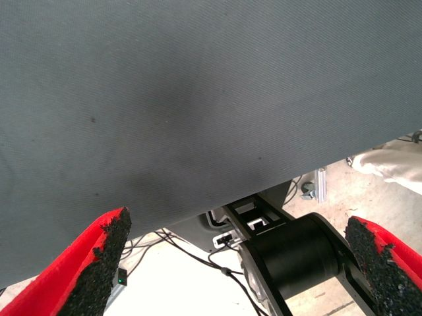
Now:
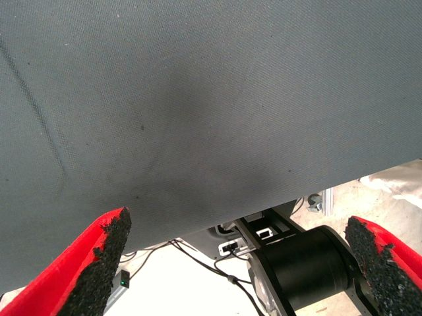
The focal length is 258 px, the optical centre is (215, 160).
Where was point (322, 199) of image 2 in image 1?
[315, 187]
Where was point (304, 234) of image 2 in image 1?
[294, 222]
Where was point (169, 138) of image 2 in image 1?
[124, 130]
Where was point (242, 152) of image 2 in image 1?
[206, 141]
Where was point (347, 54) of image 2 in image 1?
[310, 30]
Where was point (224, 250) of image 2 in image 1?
[219, 243]
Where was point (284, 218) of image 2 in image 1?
[275, 208]
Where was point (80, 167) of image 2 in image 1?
[29, 165]
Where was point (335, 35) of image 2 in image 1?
[295, 10]
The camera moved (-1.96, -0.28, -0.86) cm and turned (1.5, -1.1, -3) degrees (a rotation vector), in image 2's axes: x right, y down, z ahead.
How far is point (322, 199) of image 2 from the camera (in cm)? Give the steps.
Same point in image 1: (315, 187)
Lens distortion: small
Corrected for the turn = (315, 187) rotated by (-1.5, 1.1, 3) degrees = (319, 199)
Disparity in x = 319 − 322 = -3 px, too small to triangulate
Depth by eye ≈ 138.3 cm
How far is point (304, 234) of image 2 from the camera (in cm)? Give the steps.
Same point in image 1: (294, 222)
Lens distortion: small
Corrected for the turn = (294, 222) rotated by (-1.5, 1.1, 3) degrees = (296, 234)
Disparity in x = 296 − 304 = -8 px, too small to triangulate
Depth by eye ≈ 50.2 cm
